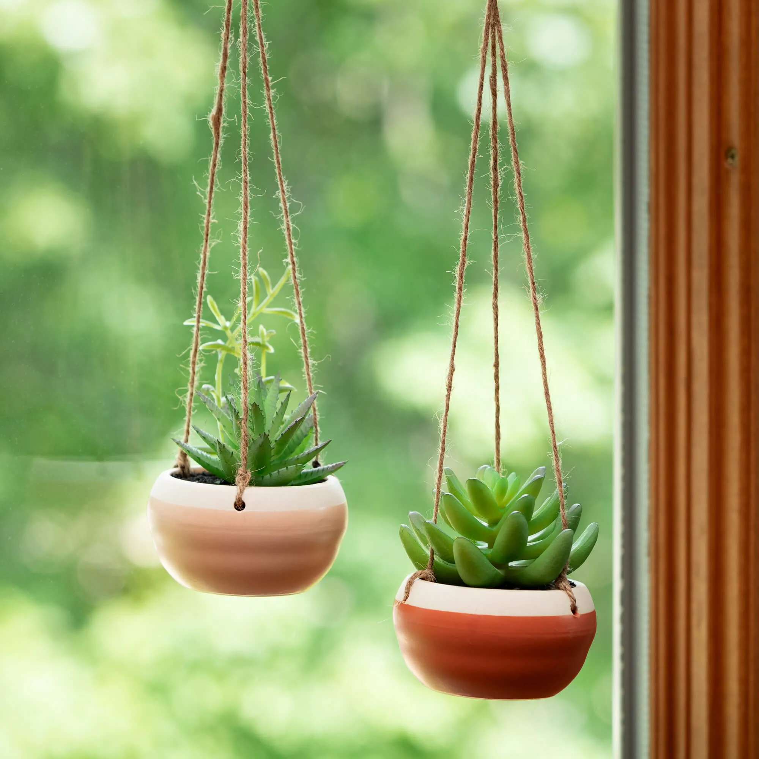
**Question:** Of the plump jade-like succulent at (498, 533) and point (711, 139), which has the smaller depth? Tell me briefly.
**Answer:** Looks like the plump jade-like succulent at (498, 533).

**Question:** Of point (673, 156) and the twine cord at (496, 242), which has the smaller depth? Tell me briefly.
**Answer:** Looks like the twine cord at (496, 242).

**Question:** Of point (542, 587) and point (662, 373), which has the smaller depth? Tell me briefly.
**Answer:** Looks like point (542, 587).

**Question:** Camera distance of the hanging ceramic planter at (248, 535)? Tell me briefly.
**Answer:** Its depth is about 65.2 cm.

